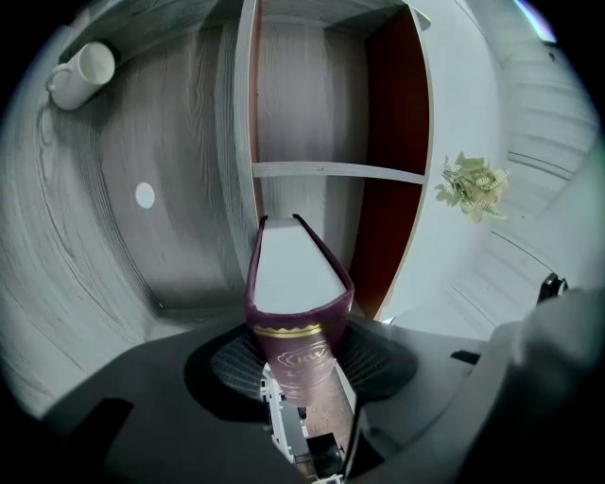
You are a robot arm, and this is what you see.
The spot at pixel x=366, y=151 appears at a camera distance of 23.3 cm.
The spot at pixel x=187, y=151 appears at a camera distance of 17.0 cm.
The spot at pixel x=332, y=169 appears at a camera distance of 12.1 cm.
The spot at pixel x=347, y=241 appears at a camera distance of 31.0 cm.
The spot at pixel x=300, y=146 appears at a camera distance of 21.0 cm.
